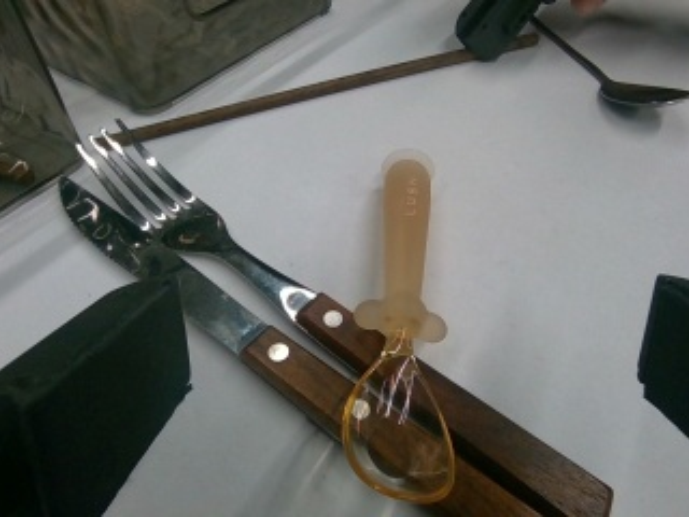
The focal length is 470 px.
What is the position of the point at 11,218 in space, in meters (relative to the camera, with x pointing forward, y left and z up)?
(0.175, 0.120, 0.014)

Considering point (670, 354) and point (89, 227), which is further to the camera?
point (89, 227)

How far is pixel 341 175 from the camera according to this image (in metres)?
0.198

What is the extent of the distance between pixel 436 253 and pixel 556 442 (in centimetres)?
7.5

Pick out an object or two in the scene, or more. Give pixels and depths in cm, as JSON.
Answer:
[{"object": "amber plastic spoon", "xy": [408, 259], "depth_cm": 14.8}, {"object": "knife", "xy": [162, 268], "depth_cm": 15.7}, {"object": "wood-handled fork", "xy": [181, 220], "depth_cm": 17.3}]

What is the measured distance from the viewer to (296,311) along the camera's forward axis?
0.149m

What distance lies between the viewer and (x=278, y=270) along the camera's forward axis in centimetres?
16.6

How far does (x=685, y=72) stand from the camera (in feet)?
0.892

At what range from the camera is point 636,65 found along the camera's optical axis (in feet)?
0.897

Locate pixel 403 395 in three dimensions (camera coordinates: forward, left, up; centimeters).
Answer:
(12.3, -1.6, -3.6)

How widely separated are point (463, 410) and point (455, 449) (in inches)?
0.40

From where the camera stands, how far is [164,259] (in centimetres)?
15.9

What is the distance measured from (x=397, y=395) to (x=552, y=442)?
4.9cm

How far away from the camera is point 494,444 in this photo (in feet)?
0.389

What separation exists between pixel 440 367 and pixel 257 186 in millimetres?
102

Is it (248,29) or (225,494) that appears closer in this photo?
(225,494)

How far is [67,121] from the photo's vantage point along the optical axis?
7.14 inches

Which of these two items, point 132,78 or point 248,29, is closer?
point 132,78
